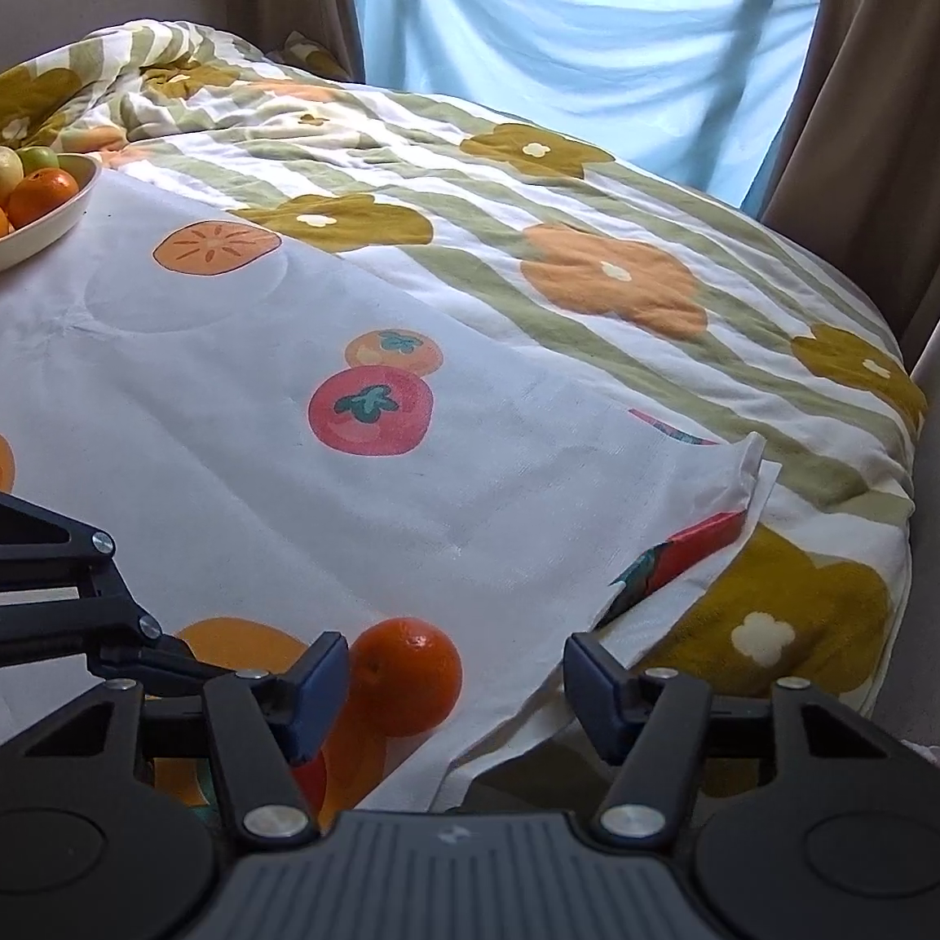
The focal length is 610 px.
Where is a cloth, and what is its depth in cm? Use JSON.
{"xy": [156, 381], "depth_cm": 27.5}
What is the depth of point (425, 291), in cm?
66.4
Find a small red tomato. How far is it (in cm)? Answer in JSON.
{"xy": [372, 410], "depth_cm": 28.1}
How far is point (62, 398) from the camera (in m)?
0.259
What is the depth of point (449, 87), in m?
1.431
